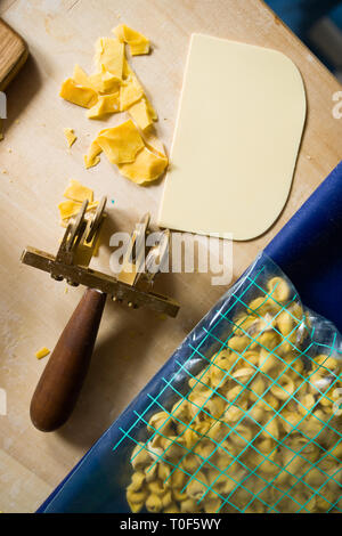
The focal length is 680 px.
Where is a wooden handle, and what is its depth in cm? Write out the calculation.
Position in the image: (67, 365)
Edges: (41, 430), (97, 291)
Apparent size = sqrt((97 - 41)^2 + (430 - 291)^2) = 150 px
Physical size ≈ 11.0 cm
Distance = focal length * physical size / apparent size = 680 * 11.0 / 150 = 49.9 cm
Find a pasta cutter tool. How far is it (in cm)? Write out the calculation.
Position in the image: (90, 305)
Edges: (40, 428), (145, 216)
Apparent size = sqrt((145 - 40)^2 + (428 - 216)^2) = 237 px
Physical size ≈ 17.4 cm
Distance = focal length * physical size / apparent size = 680 * 17.4 / 237 = 49.9 cm
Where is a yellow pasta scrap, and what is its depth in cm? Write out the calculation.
Position in the image: (144, 167)
Edges: (121, 173), (167, 161)
Apparent size = sqrt((167 - 121)^2 + (173 - 161)^2) = 48 px
Physical size ≈ 3.8 cm
Distance = focal length * physical size / apparent size = 680 * 3.8 / 48 = 53.8 cm
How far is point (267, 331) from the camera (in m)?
0.485
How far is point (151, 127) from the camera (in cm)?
54.8
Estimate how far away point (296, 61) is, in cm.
55.0
